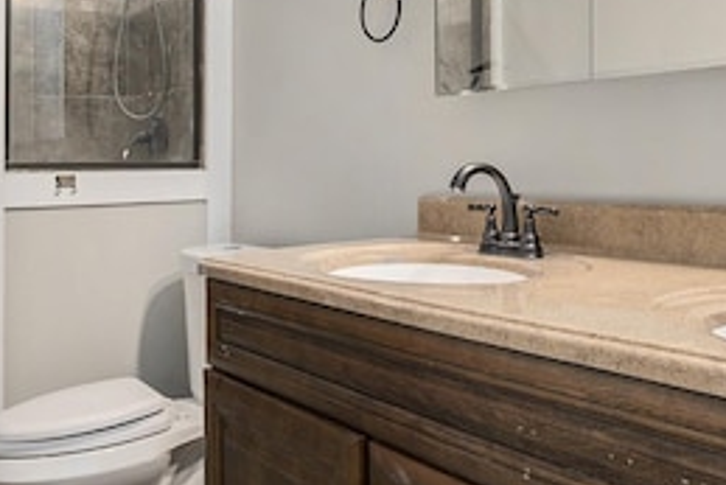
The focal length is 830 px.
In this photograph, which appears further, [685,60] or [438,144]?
[438,144]

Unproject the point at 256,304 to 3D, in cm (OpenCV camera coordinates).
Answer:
(-17, 9, 138)

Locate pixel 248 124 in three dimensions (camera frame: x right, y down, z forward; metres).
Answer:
(-0.36, -0.38, 2.64)

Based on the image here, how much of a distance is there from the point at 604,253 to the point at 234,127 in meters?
1.56

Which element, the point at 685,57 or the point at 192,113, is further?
the point at 192,113

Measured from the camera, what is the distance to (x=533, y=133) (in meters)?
1.68

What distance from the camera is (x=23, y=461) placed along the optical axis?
1.95 metres

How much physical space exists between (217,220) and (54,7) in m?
0.81

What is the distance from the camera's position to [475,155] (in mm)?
1825

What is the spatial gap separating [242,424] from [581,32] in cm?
94

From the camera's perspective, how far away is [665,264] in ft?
4.38

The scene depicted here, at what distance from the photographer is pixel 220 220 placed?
108 inches

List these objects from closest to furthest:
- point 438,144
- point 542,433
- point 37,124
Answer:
point 542,433 < point 438,144 < point 37,124

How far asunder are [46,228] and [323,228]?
81cm

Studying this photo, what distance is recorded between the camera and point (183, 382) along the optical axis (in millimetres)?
2724

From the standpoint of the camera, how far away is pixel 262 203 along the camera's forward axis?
2.58 m

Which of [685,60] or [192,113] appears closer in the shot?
[685,60]

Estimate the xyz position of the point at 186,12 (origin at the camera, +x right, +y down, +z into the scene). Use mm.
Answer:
(-568, -757, 2677)

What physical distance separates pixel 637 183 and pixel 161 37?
5.67ft

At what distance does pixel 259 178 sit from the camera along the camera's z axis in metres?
2.59

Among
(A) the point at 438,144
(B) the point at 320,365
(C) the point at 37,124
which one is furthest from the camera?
(C) the point at 37,124

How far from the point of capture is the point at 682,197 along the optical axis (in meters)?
1.39

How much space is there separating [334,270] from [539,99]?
1.88 ft
